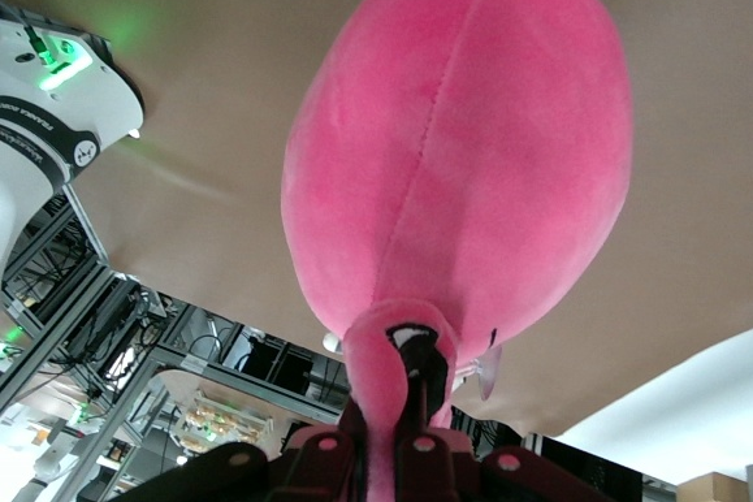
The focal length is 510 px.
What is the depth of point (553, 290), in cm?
17.6
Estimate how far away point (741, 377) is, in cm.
85.9
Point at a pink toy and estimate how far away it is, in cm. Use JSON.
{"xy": [458, 168], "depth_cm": 15.8}
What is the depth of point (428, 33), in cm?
16.8
